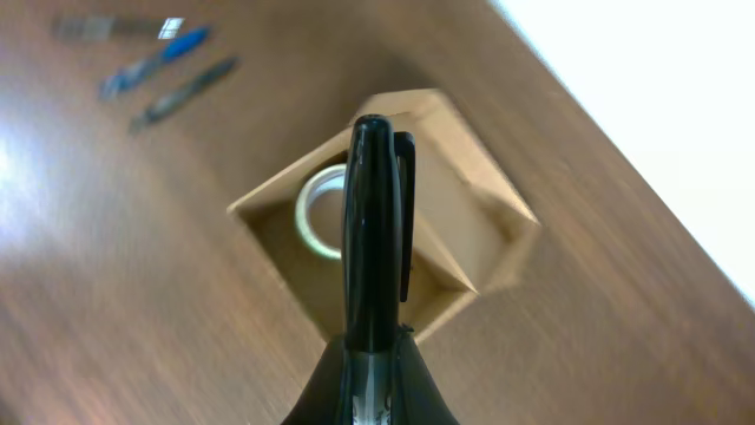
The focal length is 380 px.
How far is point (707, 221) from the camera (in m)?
0.46
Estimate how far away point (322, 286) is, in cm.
42.5
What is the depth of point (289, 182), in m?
0.39
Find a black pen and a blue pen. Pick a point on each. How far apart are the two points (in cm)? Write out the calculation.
Black pen: pixel (166, 105), depth ~ 43.6 cm
Blue pen: pixel (130, 77), depth ~ 43.6 cm
Difference across the image ~ 5.4 cm
Depth difference = 43.6 - 43.6 = 0.0 cm
Distance = sqrt(difference across the image**2 + depth difference**2) = sqrt(5.4**2 + 0.0**2) = 5.4 cm
